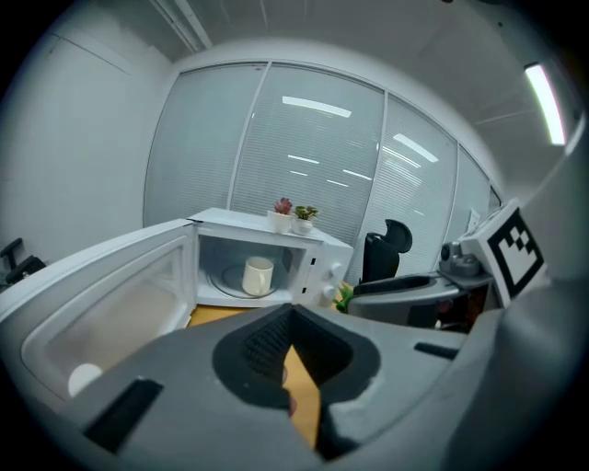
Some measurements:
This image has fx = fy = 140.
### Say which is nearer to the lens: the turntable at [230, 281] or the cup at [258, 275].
The cup is the nearer one.

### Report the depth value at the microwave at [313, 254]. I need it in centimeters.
That's 39.5 centimeters.

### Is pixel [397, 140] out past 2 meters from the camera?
no

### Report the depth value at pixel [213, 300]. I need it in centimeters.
The depth is 33.1 centimeters.

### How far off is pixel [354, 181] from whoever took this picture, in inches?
Around 39.7 inches.

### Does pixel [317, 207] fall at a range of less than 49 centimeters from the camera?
no

